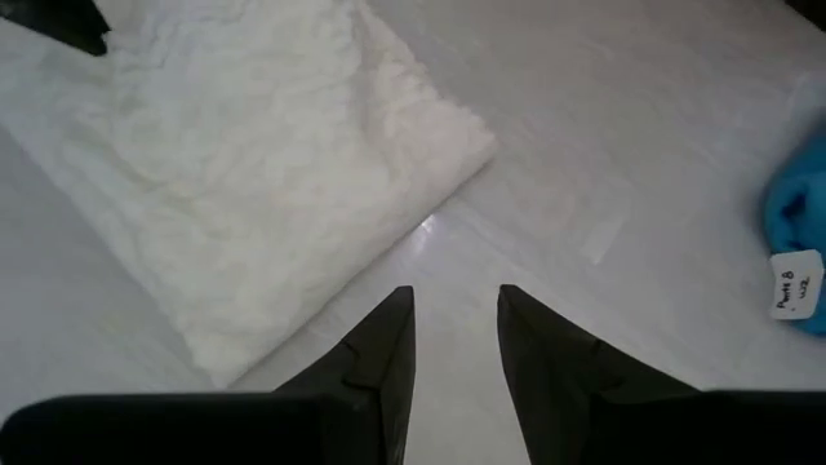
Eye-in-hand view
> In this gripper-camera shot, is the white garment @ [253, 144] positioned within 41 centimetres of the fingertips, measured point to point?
yes
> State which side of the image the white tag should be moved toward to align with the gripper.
left
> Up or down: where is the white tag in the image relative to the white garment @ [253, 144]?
down
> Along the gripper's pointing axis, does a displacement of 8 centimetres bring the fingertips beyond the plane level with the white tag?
no
